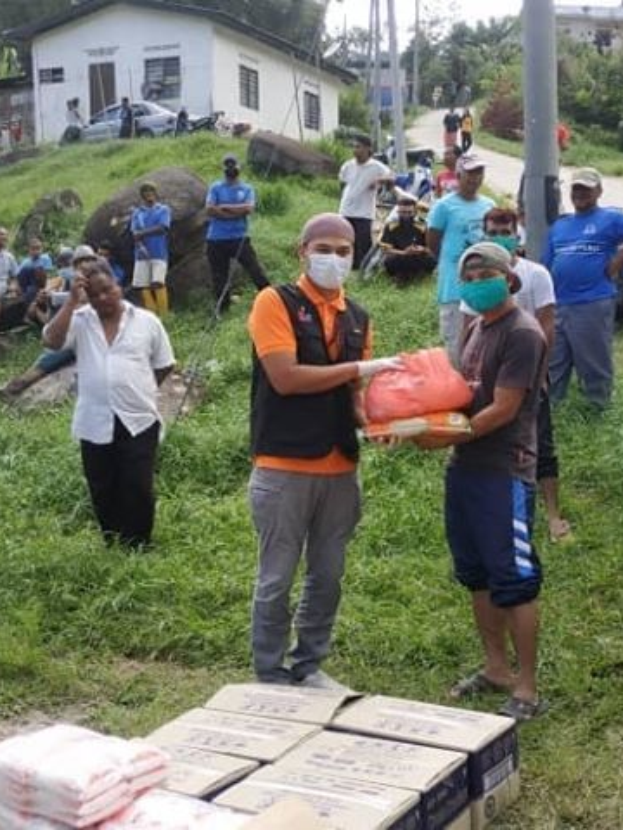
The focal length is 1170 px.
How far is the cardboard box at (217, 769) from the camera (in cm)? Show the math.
Opposite edges: (165, 749), (258, 766)
True size ≈ 27.8 cm
Apparent size = sqrt((258 - 165)^2 + (766 - 749)^2) = 95 px
Depth = focal length * true size / apparent size = 1170 * 27.8 / 95 = 342.4 cm
